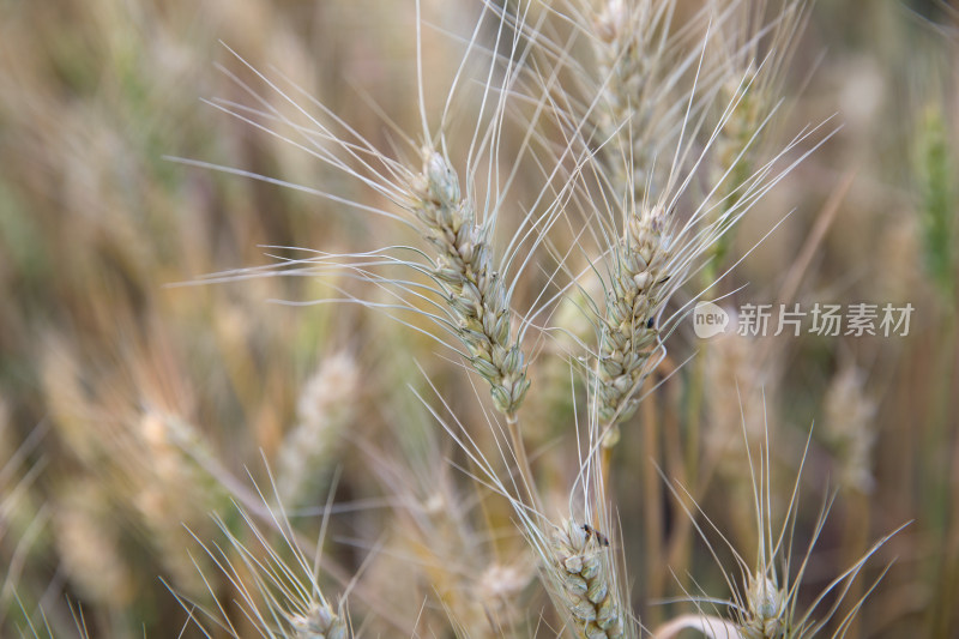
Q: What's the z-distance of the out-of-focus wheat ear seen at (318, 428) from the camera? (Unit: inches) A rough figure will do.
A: 19
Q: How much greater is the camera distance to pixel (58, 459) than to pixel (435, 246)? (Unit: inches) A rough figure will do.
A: 11
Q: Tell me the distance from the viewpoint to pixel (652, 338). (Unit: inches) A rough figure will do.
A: 13
